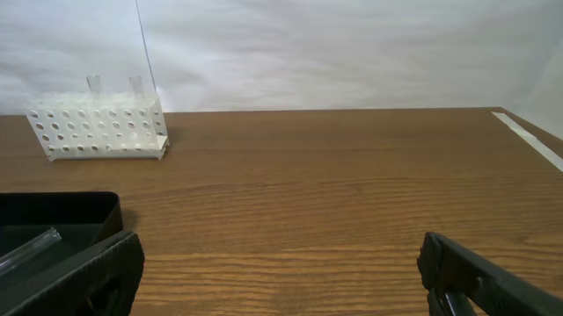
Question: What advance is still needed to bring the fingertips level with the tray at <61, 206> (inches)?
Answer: approx. 7.2 in

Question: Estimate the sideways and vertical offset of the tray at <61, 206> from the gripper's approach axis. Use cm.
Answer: 25.3 cm left, then 12.7 cm down

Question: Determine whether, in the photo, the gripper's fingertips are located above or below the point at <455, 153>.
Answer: below

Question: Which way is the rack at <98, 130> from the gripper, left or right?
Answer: left

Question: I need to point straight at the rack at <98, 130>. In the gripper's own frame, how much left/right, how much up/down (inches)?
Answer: 11.2 in left, then 3.6 in down

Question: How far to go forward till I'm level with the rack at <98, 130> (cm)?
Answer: approx. 32.8 cm

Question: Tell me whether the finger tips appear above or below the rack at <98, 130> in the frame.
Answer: below

